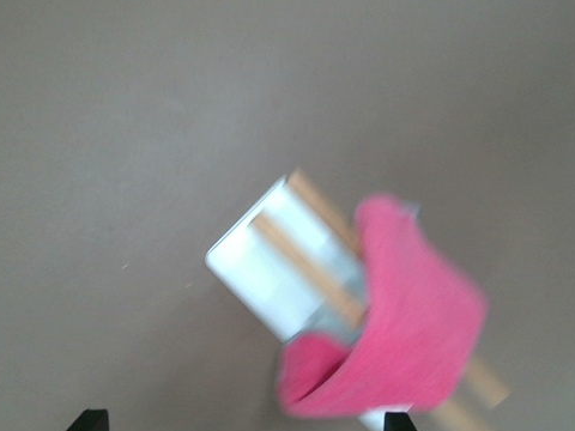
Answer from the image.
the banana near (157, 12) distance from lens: Not in frame.
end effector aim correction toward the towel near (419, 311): 10.6 centimetres to the right and 0.2 centimetres up.
